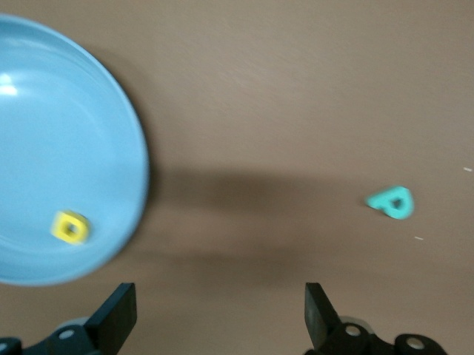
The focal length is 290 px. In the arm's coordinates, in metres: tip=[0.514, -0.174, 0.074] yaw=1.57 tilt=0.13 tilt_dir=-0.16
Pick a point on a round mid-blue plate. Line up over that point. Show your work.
Round mid-blue plate: at (72, 147)
Going straight down, the gripper lands at: (229, 233)
Offset right in the image ~ -0.122 m
Offset up in the image ~ 0.075 m
Image right, in the arm's axes = (cos(yaw), sin(yaw)) = (cos(1.57), sin(1.57)) = (0.001, 1.000)
Image up, in the arm's axes = (-sin(yaw), cos(yaw)) = (-1.000, 0.001)
Move = offset right * image right + offset up * image up = -0.122 * (0.001, 1.000) + 0.075 * (-1.000, 0.001) = (-0.075, -0.122) m
Goal = tip + move = (0.514, -0.174) + (-0.075, -0.122) = (0.439, -0.296) m
Length of the move = sqrt((-0.075)**2 + (-0.122)**2) = 0.143 m
Lined up before the move (within 0.02 m)? 0.143 >= 0.02, so no
